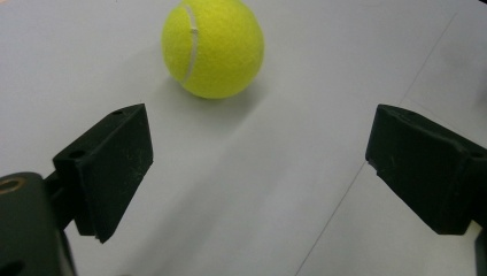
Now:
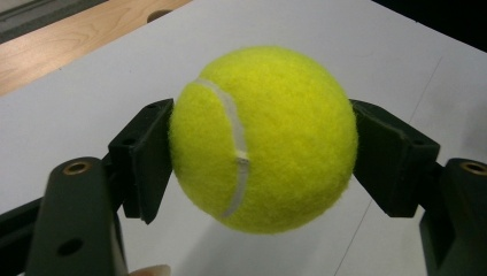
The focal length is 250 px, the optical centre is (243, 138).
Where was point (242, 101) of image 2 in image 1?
moved
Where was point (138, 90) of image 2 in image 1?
[120, 20]
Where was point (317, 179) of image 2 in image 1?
moved
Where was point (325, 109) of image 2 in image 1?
moved
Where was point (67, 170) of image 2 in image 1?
on the gripper
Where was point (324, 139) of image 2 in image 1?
moved
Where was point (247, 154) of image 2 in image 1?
moved
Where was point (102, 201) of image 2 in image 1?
on the gripper
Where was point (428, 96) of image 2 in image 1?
[440, 50]
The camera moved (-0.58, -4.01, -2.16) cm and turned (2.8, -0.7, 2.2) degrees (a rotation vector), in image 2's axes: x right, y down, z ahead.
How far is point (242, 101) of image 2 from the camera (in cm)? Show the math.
Match in image 1: it moved, so can't triangulate
Estimated depth ≈ 6.4 cm
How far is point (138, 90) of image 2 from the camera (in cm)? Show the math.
Match in image 1: (120, 20)
Lens distortion: small
With the camera's turn undone = (120, 20) rotated by (-2.8, 0.7, -2.2) degrees = (122, 40)
Disparity in y = 40 - 90 = -50 px
Pixels from centre = 40 - 138 = -98 px
Depth = (focal length · move down - pixels from centre · move ahead) / disparity = (250 · (-4.01) - (-98) · (-2.16)) / (-50) = (-1002.5 - 211.68) / (-50) = -1214.18 / (-50) = 24.3 cm
